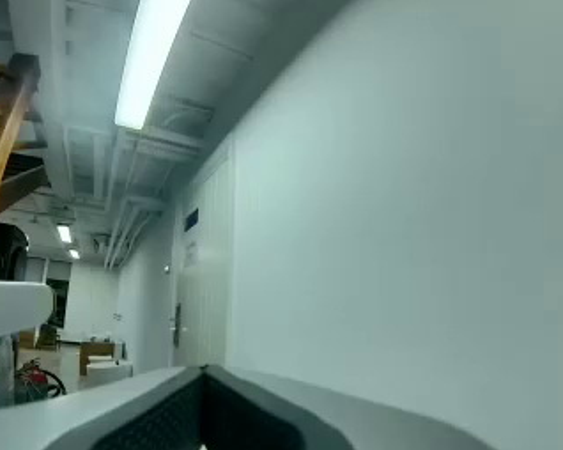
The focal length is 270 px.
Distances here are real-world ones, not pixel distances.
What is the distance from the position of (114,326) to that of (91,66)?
10.428 ft

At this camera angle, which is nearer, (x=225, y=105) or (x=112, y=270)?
(x=225, y=105)

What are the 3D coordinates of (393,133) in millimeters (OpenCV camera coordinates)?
(246, -194, 579)

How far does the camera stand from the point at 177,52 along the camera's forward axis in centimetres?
105.2

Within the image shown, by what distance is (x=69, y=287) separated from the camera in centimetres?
272.4

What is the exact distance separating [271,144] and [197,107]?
699 millimetres

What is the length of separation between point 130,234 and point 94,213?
50.4 centimetres

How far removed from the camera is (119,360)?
9.054 feet

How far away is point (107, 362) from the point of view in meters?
2.654

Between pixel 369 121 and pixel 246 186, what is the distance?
0.545 m

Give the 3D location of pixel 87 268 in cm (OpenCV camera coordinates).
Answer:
(-252.1, 56.4, 290.4)

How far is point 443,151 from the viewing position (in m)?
0.492

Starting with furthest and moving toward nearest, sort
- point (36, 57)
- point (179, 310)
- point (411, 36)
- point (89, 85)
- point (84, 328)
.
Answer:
point (84, 328) → point (179, 310) → point (89, 85) → point (36, 57) → point (411, 36)

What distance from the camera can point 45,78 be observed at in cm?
82.4

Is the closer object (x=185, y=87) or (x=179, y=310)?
(x=185, y=87)

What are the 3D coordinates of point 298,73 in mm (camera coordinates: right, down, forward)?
(73, -495, 853)

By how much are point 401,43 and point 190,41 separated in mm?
889

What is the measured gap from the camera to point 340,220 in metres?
0.674

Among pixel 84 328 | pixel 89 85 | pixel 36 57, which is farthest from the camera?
pixel 84 328

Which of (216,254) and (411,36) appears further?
(216,254)

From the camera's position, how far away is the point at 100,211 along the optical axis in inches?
86.43

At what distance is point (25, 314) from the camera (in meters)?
0.094

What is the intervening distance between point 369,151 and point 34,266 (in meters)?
3.936
